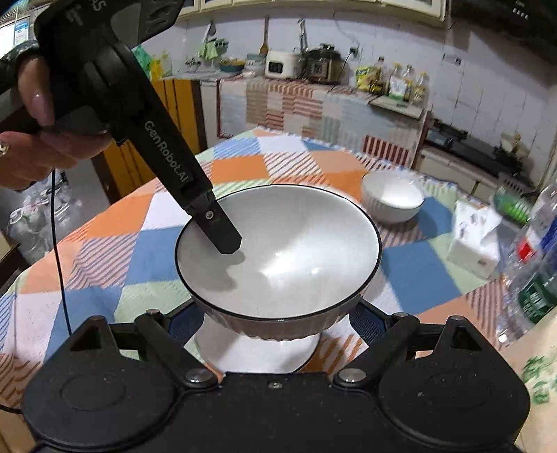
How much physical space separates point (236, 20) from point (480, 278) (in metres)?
2.310

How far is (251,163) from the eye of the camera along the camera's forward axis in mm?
586

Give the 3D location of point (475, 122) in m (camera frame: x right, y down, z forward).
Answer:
(1.255, -0.747, 1.128)

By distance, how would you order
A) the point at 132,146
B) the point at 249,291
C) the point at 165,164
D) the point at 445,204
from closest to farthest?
the point at 165,164 → the point at 249,291 → the point at 445,204 → the point at 132,146

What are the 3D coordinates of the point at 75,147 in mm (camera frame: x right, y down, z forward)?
(-102, -48, 97)

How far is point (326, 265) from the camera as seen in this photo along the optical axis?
0.163m

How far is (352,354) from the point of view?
0.862 ft

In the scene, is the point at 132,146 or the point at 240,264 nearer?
the point at 240,264

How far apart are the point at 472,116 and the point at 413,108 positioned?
1.534 feet

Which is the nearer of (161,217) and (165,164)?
(165,164)

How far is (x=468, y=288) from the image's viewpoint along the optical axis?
12.67 inches

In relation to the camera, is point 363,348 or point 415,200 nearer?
point 363,348

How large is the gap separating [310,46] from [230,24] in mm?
769

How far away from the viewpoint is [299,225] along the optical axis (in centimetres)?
18.4

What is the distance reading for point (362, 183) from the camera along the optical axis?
0.418 meters

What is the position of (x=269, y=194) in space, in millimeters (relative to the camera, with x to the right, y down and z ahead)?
(-3, -33, 180)

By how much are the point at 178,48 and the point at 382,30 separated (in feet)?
6.106

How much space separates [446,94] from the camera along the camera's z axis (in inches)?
45.33

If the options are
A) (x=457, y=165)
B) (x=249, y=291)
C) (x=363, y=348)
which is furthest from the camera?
(x=457, y=165)

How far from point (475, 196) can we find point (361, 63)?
1083mm

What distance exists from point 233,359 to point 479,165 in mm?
1430

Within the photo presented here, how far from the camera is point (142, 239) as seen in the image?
393mm

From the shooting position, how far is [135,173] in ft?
2.219
